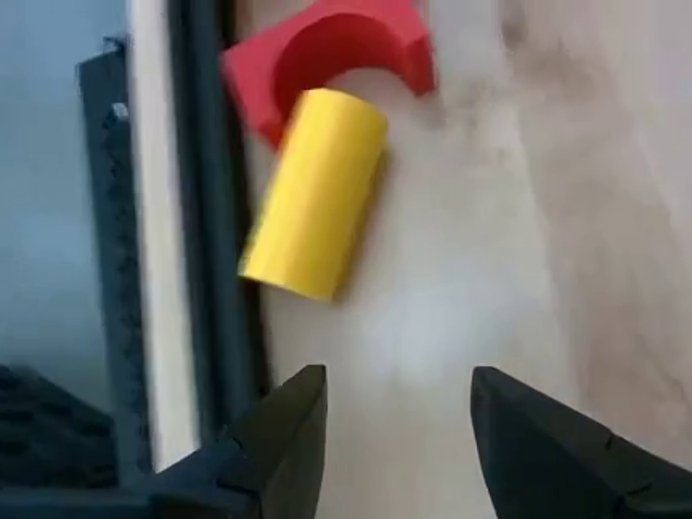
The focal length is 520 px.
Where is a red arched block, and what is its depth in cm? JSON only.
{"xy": [344, 34], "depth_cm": 16.6}
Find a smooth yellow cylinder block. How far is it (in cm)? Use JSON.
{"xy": [305, 233], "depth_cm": 15.3}
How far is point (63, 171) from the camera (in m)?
1.282
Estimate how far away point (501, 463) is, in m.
0.087
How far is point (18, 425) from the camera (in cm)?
93.4
